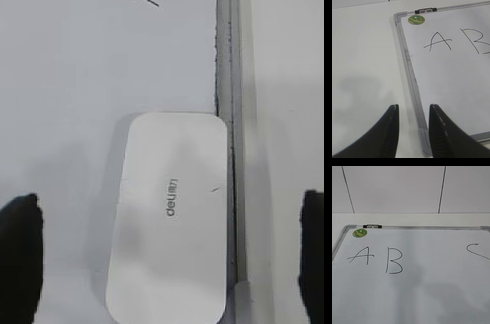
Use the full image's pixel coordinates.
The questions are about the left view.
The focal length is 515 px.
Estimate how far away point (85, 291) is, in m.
0.293
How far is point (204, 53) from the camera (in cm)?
39.4
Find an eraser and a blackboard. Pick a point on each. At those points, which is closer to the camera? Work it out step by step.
Eraser: at (168, 224), depth ≈ 27.9 cm
Blackboard: at (224, 43), depth ≈ 40.0 cm
Comparison: 27.9 < 40.0
Closer: eraser
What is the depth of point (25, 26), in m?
0.415
